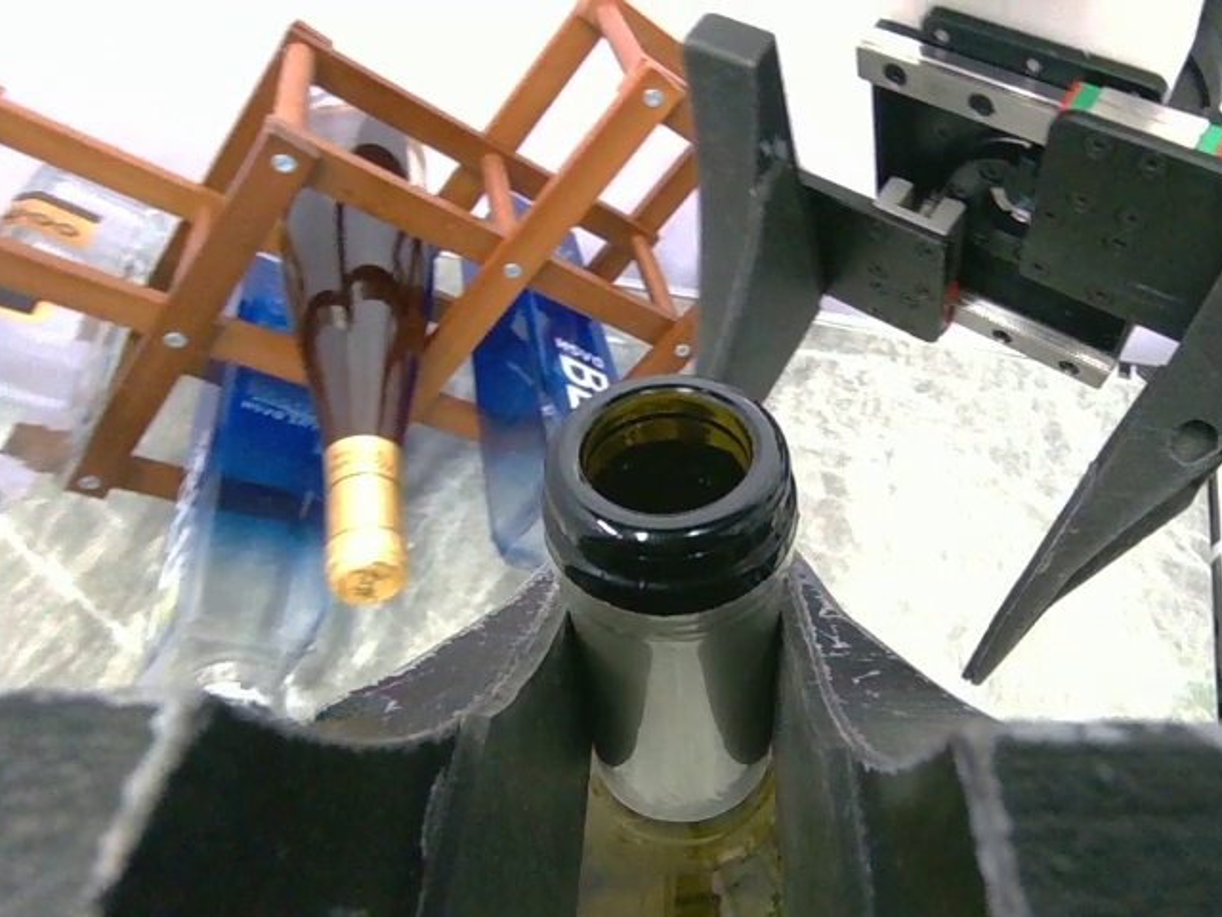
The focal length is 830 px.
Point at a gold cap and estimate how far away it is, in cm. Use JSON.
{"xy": [367, 554], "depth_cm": 29.7}
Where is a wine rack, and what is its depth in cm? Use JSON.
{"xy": [275, 161], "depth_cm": 32.8}
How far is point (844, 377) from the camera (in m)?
0.560
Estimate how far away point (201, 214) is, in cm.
43.4
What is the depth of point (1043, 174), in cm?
16.5
